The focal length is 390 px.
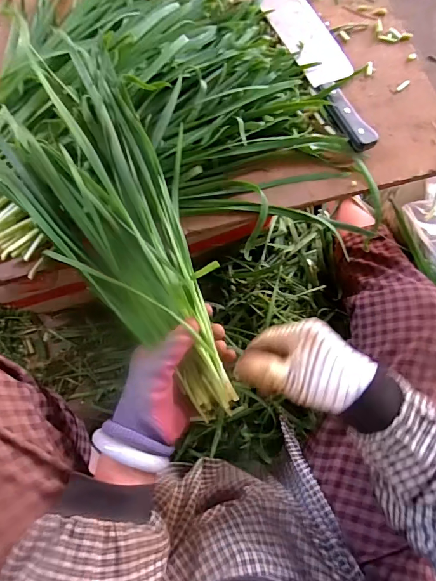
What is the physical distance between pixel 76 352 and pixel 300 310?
1.484 feet

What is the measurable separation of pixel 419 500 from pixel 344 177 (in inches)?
13.40

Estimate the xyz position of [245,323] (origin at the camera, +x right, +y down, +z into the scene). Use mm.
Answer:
(45, 53, 631)

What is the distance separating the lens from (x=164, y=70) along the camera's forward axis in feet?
1.43

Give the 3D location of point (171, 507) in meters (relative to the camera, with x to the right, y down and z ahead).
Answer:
(-0.051, 0.237, 0.430)

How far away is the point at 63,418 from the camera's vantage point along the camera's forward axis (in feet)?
1.43

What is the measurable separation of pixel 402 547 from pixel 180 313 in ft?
1.03

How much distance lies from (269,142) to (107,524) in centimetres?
41.2

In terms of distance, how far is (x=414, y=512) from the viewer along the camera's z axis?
0.33 meters

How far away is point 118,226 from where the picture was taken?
14.84 inches

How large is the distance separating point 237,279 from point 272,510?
37.5 cm

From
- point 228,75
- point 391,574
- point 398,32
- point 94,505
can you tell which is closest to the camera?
point 94,505

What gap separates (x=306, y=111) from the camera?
1.560 ft

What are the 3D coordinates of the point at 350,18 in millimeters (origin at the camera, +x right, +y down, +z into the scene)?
(184, -380, 528)

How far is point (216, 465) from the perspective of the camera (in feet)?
1.79

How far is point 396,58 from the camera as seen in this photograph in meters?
0.52

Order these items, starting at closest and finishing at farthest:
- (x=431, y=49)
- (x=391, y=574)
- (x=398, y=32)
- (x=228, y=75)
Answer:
(x=391, y=574) → (x=228, y=75) → (x=398, y=32) → (x=431, y=49)

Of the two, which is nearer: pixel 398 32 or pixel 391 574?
pixel 391 574

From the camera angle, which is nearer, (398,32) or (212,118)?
(212,118)

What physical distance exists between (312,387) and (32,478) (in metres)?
0.25

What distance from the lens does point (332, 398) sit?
330mm

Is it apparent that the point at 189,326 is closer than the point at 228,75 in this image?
Yes

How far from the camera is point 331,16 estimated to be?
52.6 centimetres
